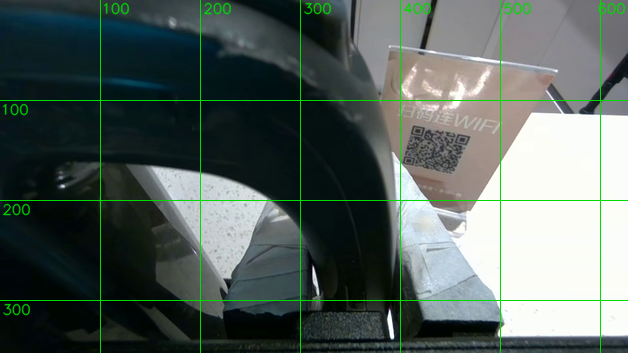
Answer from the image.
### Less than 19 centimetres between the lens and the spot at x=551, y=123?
No.

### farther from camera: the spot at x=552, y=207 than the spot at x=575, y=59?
No.

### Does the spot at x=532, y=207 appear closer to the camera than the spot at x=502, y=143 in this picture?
No.

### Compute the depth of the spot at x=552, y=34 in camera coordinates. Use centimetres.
The depth is 103.8 centimetres.

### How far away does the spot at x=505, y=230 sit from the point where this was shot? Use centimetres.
The camera is 28.9 centimetres from the spot at x=505, y=230.

